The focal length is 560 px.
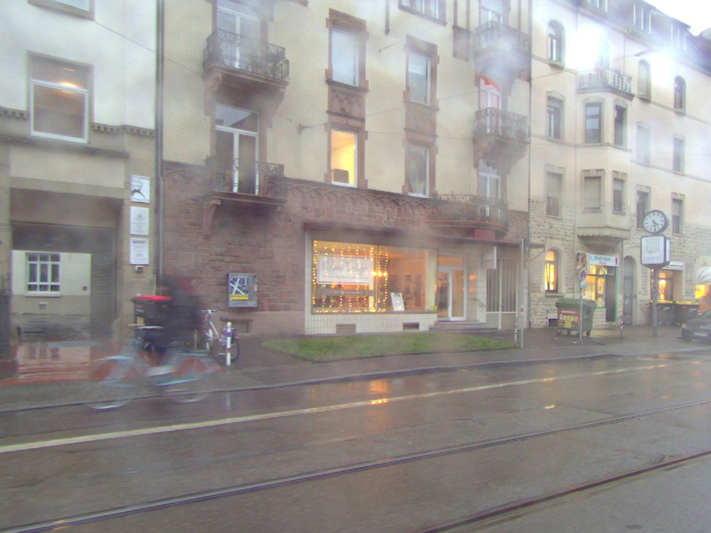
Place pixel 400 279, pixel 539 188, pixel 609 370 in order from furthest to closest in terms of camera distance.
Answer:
pixel 400 279, pixel 539 188, pixel 609 370

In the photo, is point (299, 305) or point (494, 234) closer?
point (299, 305)

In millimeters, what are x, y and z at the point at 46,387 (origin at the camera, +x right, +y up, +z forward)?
(-4934, -1870, 8841)

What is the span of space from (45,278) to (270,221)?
947 inches

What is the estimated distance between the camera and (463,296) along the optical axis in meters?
24.0

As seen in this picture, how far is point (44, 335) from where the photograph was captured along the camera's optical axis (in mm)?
16148

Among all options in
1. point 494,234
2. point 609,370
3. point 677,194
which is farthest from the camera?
point 677,194

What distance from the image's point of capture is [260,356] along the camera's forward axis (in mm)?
12357

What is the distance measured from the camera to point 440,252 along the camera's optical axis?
25419 mm

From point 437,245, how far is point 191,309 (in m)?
16.0

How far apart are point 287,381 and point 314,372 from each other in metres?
0.90

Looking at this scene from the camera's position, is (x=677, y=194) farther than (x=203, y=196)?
Yes

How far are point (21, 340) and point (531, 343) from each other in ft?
47.2

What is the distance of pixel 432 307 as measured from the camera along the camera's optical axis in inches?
867

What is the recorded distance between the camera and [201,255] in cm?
1706

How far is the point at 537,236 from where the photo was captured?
1022 inches

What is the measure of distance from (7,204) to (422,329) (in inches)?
496

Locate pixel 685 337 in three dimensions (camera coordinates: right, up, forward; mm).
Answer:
(13281, -2758, 22482)

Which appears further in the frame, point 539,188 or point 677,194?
point 677,194

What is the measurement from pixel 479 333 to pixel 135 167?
1148 centimetres

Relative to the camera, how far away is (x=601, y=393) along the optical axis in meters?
8.96

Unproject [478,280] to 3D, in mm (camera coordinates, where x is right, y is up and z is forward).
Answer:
(5211, -592, 23664)

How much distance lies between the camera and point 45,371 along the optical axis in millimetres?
9947
